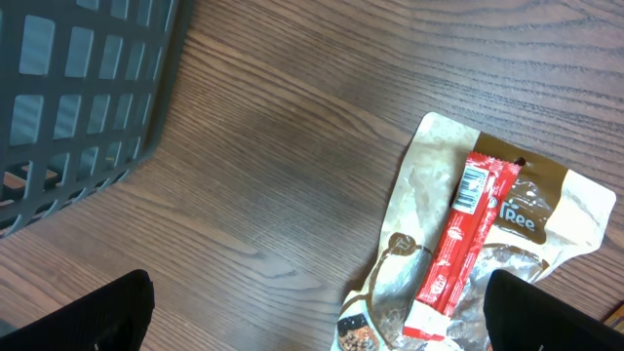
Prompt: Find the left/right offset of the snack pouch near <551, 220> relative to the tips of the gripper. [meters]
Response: 0.176 to the right

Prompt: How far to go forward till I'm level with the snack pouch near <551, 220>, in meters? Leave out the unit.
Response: 0.123

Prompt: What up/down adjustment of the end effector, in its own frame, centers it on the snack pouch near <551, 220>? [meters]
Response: 0.059 down

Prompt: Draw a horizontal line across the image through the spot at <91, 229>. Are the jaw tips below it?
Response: yes

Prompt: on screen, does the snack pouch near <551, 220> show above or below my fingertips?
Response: above

